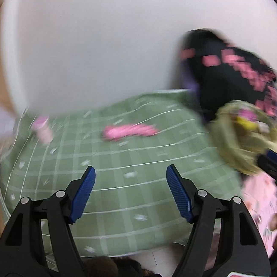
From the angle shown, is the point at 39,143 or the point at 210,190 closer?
the point at 210,190

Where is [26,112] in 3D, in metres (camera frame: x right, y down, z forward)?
(-0.356, -0.082, 0.296)

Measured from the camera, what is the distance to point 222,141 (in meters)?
0.301

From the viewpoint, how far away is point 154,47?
0.343 meters

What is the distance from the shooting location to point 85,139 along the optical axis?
34.1cm

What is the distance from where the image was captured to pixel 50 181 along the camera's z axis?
0.760 feet

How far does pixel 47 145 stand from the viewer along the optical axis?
306 millimetres

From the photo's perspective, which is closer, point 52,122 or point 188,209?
point 188,209

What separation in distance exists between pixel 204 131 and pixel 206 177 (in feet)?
0.462

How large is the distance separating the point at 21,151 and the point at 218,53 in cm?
69.5

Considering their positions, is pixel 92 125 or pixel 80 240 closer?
pixel 80 240

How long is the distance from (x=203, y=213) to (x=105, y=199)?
21.0 cm

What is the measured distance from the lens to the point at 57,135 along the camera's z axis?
340 mm

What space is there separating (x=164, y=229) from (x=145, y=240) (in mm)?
38

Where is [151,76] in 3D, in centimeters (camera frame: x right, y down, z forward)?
(4.8, -21.0, 41.0)

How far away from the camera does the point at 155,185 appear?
0.260 metres

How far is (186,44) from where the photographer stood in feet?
1.037

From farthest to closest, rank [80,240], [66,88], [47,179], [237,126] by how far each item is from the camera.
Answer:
[66,88] → [237,126] → [47,179] → [80,240]

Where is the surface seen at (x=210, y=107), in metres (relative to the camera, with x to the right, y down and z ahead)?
(0.243, -0.101, 0.383)

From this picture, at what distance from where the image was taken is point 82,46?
0.278 m

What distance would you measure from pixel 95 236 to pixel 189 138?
32.7 cm

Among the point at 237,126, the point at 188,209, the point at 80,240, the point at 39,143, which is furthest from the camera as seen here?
the point at 39,143

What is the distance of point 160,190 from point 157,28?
17.77 inches
